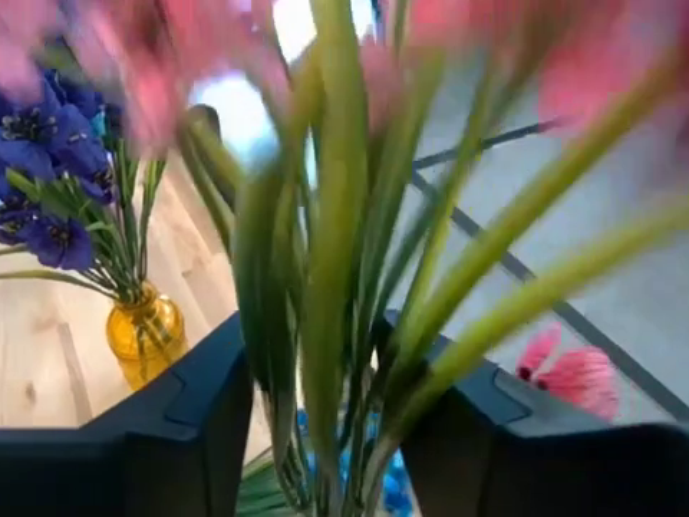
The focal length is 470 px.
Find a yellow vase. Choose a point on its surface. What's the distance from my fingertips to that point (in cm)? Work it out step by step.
Where the fingertips would meet: at (328, 333), depth ~ 10.9 cm
Yellow vase: at (147, 338), depth ~ 37.5 cm
Forward = object depth - fingertip depth = 37.5 - 10.9 = 26.6 cm
Right of the fingertips ~ -12.0 cm
Down from the fingertips ~ 5.0 cm
Straight-line distance = sqrt(forward**2 + right**2 + down**2) = sqrt(26.6**2 + (-12.0)**2 + 5.0**2) = 29.6 cm
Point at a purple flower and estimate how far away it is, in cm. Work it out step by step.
Pixel: (58, 237)
Edge pixels: (59, 220), (59, 267)
Size in the image = 267 - 220 = 47 px
Actual size ~ 2.0 cm
Depth = focal length * actual size / size in the image = 470 * 2.0 / 47 = 20.0 cm
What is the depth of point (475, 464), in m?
0.066
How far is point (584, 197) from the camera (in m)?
1.951
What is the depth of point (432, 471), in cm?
8.0
